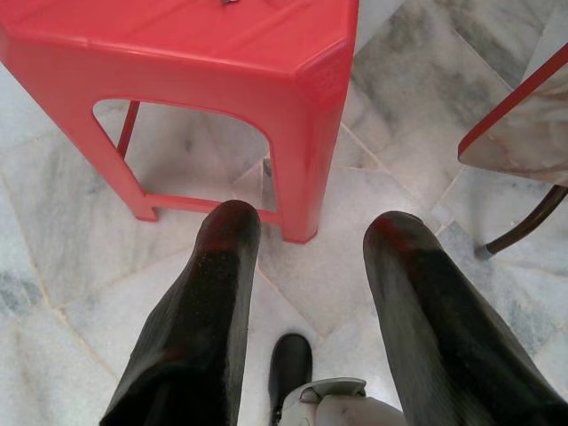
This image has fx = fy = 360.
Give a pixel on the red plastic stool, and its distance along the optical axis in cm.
(222, 54), 23.5cm
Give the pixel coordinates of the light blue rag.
not in frame
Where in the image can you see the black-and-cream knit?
not visible
